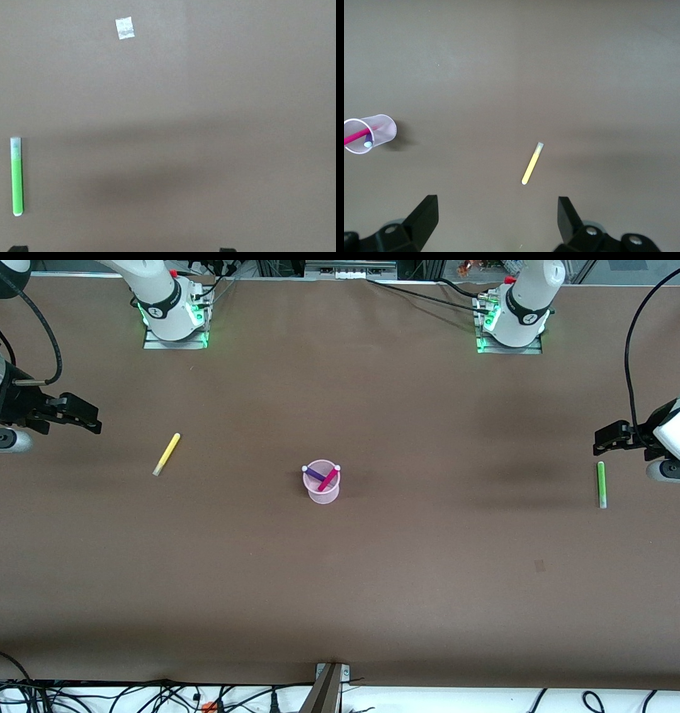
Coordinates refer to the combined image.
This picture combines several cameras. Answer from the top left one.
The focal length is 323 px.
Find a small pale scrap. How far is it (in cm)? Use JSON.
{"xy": [123, 28], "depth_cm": 48.2}
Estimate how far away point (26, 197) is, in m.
0.533
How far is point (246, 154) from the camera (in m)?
0.525
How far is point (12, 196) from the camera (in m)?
0.532
